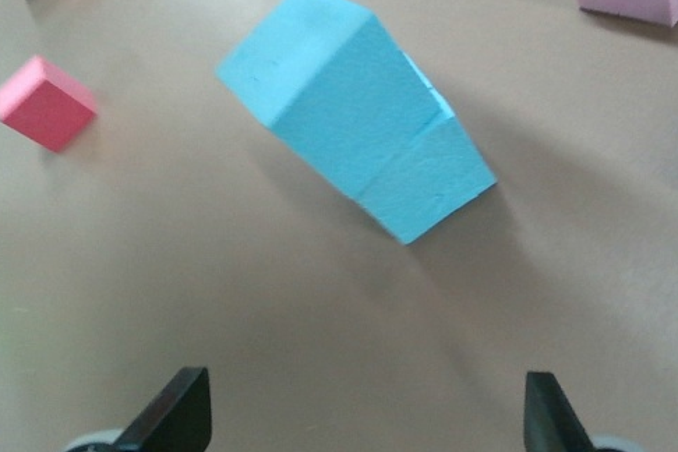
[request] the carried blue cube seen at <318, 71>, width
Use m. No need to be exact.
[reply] About 0.06 m.
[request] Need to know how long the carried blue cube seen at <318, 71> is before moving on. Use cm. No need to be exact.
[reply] About 13 cm.
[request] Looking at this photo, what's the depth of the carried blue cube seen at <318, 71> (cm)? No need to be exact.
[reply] About 20 cm.
